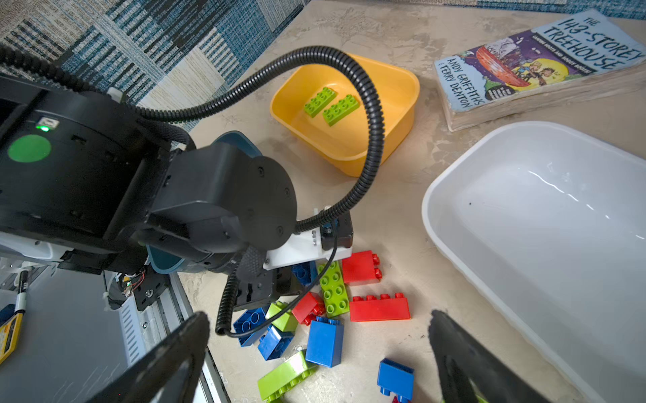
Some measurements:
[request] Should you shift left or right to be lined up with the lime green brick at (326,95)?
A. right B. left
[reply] A
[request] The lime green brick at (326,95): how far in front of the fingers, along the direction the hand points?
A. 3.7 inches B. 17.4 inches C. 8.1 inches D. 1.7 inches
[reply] B
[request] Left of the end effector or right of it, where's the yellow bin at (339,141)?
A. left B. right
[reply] B
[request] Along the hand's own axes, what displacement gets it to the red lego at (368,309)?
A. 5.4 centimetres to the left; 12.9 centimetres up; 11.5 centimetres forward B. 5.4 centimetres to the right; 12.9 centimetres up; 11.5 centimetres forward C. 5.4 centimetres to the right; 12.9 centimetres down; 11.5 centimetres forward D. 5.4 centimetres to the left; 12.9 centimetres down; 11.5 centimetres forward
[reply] C
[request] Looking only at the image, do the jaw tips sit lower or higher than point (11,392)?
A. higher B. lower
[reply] A
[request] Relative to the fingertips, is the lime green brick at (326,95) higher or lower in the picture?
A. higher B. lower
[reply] A
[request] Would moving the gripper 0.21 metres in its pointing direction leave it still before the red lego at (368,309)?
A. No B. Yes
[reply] A
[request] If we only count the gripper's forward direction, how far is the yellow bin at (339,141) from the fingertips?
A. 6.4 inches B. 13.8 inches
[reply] B
